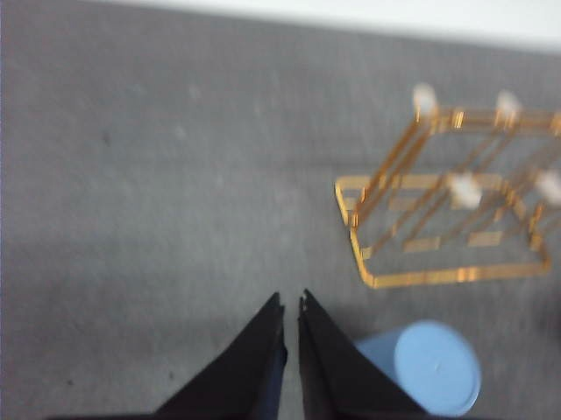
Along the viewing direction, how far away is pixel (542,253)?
466 millimetres
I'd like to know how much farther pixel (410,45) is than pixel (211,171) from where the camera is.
225 millimetres
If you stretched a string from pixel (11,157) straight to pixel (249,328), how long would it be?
407 millimetres
